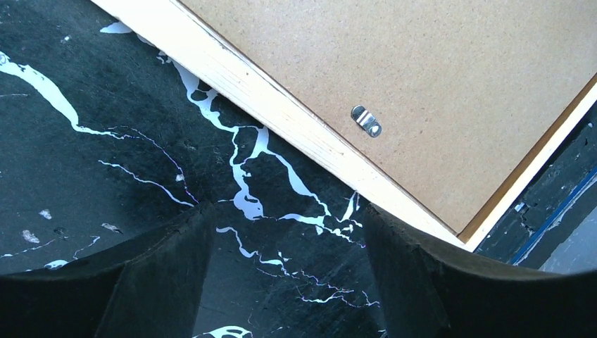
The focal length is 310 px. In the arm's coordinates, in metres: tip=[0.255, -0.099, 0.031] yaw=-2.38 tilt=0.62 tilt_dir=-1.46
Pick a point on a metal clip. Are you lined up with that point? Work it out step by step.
Metal clip: pixel (367, 122)
Going straight down, the gripper lands at: (276, 194)
Gap right in the picture ≈ 0.045 m
Gap up in the picture ≈ 0.037 m
Picture right, in the arm's axes = (cos(yaw), sin(yaw)) = (cos(-2.38), sin(-2.38)) = (-0.724, -0.690)
Picture up, in the arm's axes = (-sin(yaw), cos(yaw)) = (0.690, -0.724)
Move = gap right * picture right + gap up * picture up = 0.045 * (-0.724, -0.690) + 0.037 * (0.690, -0.724) = (-0.007, -0.058) m
Goal = tip + move = (0.255, -0.099) + (-0.007, -0.058) = (0.248, -0.157) m
Distance to move = sqrt((-0.007)^2 + (-0.058)^2) = 0.058 m
Lined up (within 0.02 m)? 0.058 >= 0.02, so no
